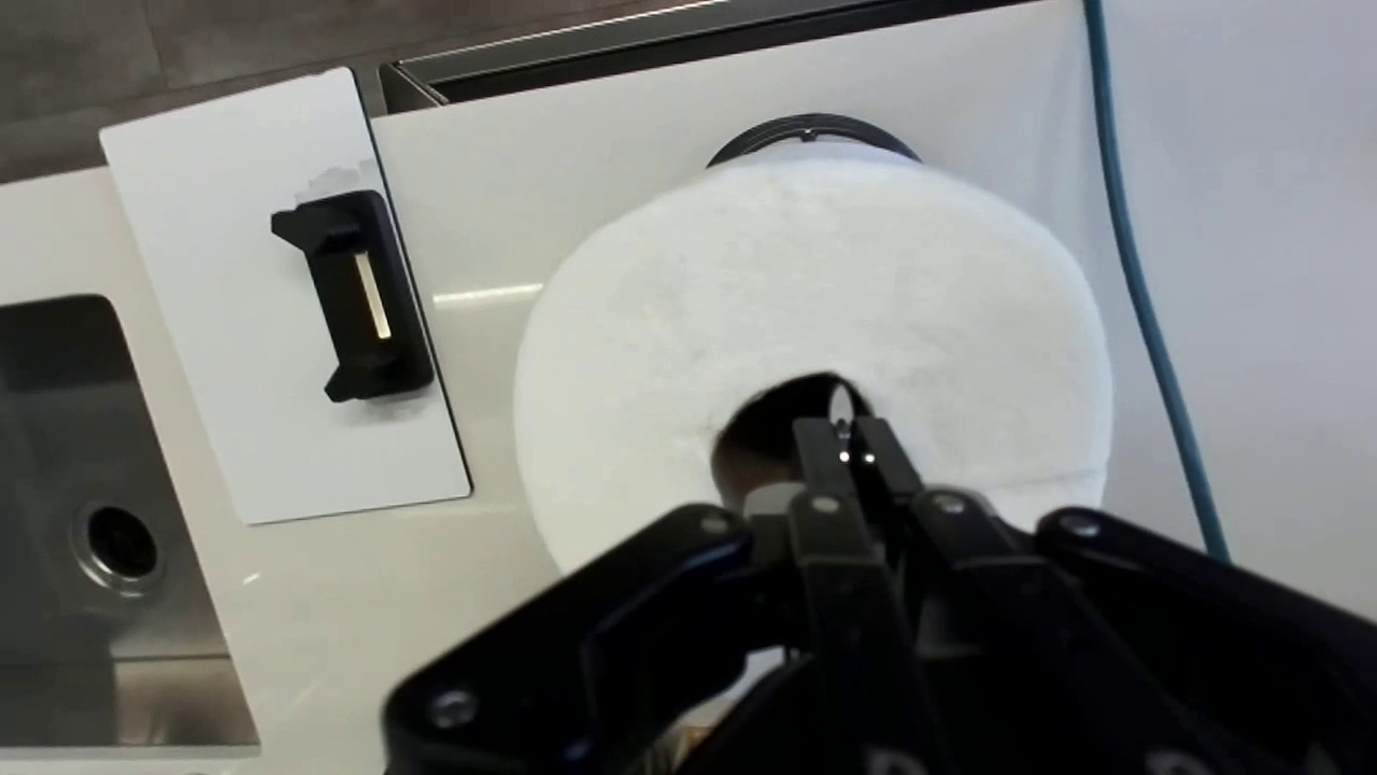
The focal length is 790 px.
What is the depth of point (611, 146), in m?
0.499
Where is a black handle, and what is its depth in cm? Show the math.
Position in the image: (360, 301)
Opposite edges: (323, 198), (383, 395)
Span in the image = √((383 − 323)² + (395 − 198)²) = 206 px
True span ≈ 13.9 cm
Distance = focal length × true span / span in the image = 790 × 13.9 / 206 = 53.3 cm
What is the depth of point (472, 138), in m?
0.512
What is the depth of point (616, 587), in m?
0.105
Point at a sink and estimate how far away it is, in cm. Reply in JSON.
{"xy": [97, 516], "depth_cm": 69.9}
